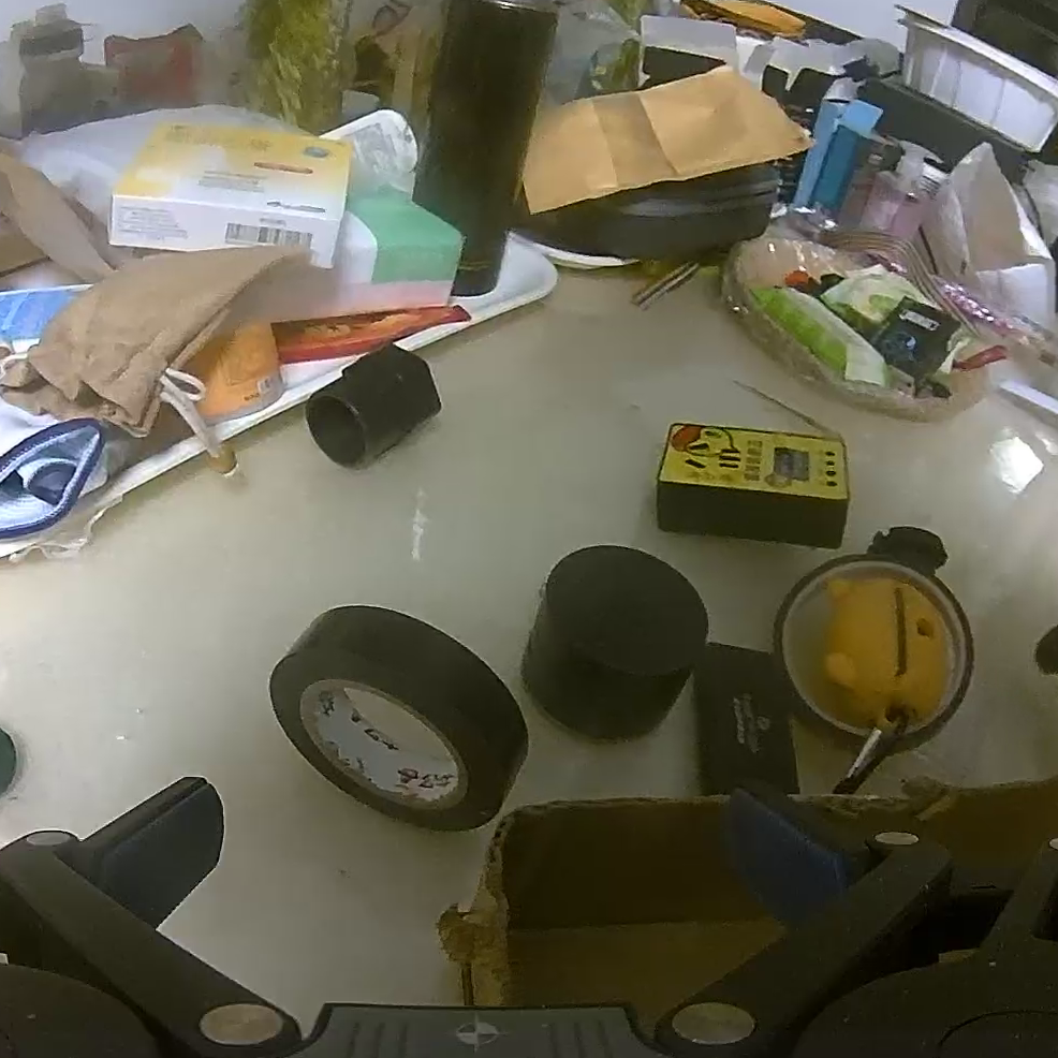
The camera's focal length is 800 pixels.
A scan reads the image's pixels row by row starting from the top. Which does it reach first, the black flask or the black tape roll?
the black flask
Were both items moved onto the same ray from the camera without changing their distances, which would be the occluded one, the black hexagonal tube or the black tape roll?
the black hexagonal tube
